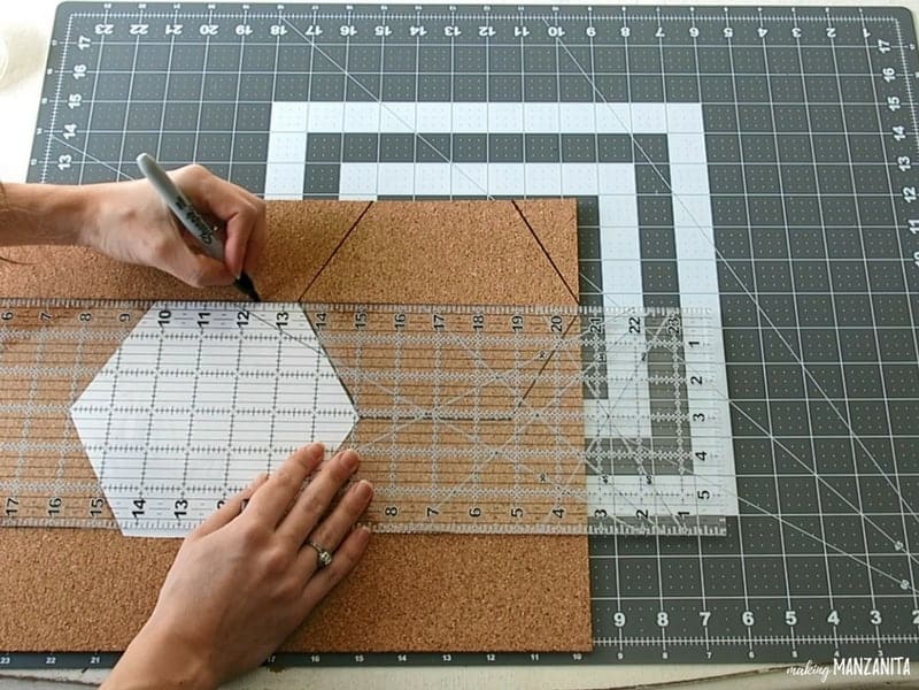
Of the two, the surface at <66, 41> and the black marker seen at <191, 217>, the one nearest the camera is the black marker seen at <191, 217>.
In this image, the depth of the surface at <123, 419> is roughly 27.9 in.
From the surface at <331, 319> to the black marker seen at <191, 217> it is 4.5 in.
